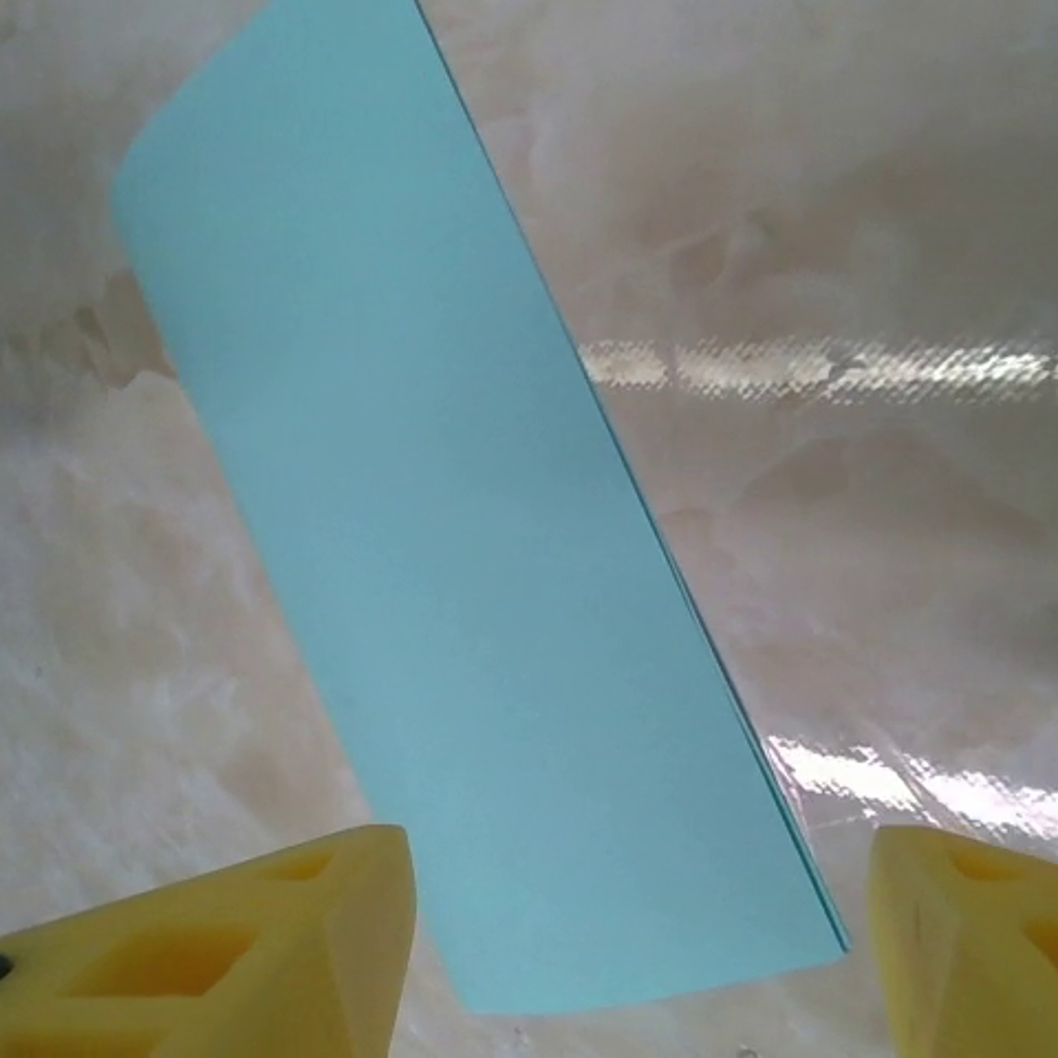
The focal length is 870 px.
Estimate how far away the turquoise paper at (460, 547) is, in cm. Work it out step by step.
Actual size ≈ 20.2 cm
Edge pixels: (229, 44), (666, 995)
Size in the image = √((666 - 229)² + (995 - 44)²) = 1047 px
Depth = focal length · actual size / size in the image = 870 · 20.2 / 1047 = 16.8 cm
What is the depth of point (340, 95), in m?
0.157
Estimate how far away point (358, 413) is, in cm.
17.1
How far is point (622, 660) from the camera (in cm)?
15.0
